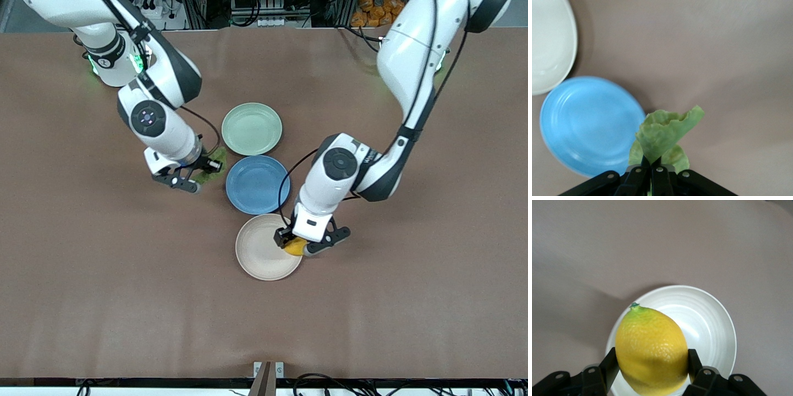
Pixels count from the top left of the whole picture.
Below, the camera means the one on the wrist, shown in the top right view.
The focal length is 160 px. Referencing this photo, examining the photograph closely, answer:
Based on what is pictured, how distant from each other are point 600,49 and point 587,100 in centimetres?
9.1

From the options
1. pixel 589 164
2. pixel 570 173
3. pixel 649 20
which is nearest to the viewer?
pixel 649 20

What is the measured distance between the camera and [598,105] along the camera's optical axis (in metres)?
0.275

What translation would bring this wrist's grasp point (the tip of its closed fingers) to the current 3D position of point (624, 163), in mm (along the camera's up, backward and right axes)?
(-65, -139, -65)

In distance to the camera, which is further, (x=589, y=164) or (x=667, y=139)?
(x=589, y=164)

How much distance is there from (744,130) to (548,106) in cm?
35.1

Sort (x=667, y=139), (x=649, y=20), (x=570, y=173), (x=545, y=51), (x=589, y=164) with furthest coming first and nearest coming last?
(x=570, y=173) → (x=589, y=164) → (x=545, y=51) → (x=649, y=20) → (x=667, y=139)

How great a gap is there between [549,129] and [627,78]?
18.3 cm

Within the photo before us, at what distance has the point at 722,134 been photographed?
0.284 meters

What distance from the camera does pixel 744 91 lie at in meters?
0.257

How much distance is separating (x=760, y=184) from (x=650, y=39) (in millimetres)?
344

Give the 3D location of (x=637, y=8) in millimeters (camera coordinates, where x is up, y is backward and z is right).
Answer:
(135, -234, -38)

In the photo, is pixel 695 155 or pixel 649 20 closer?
pixel 649 20

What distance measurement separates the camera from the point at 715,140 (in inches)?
11.37

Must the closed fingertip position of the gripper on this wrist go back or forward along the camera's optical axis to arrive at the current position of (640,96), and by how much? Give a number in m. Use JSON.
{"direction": "forward", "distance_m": 0.112}

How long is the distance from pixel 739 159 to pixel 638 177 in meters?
0.255

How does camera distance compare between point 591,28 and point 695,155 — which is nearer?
point 591,28

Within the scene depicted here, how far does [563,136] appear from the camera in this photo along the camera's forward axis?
0.305 meters

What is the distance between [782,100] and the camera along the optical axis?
256 mm

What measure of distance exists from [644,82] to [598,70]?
0.080m

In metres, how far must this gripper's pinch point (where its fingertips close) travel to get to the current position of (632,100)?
0.127

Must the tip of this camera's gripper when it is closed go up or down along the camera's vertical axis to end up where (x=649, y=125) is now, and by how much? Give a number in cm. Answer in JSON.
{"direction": "up", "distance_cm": 3.5}

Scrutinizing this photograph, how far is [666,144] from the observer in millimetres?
143

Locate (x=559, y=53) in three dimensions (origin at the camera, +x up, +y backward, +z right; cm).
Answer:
(7.4, -25.8, -17.1)

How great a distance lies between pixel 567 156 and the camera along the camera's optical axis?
1.017ft

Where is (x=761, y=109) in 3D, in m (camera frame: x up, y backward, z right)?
(-0.019, -0.264, 0.165)

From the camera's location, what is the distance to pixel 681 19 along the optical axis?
0.764 feet
